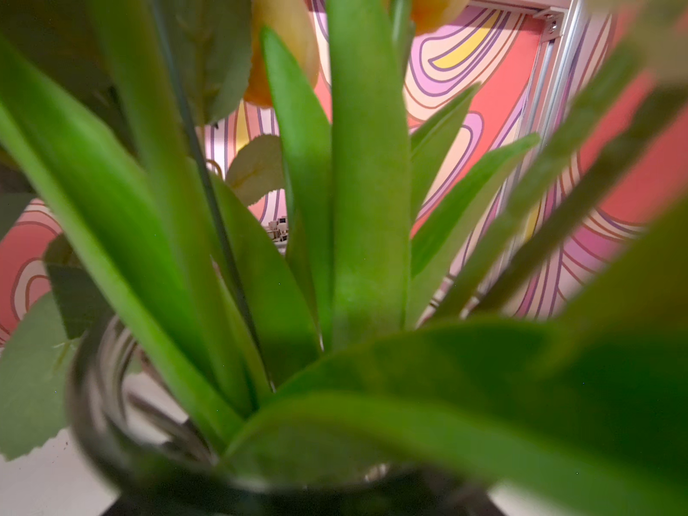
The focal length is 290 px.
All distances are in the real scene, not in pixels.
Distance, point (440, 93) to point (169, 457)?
53.2 centimetres.

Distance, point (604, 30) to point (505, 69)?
11.2 centimetres.

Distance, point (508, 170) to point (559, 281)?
50.5 centimetres.

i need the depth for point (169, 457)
6.6 centimetres.

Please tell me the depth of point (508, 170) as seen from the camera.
11.7 centimetres.

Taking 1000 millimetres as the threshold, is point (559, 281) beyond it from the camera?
Nope.

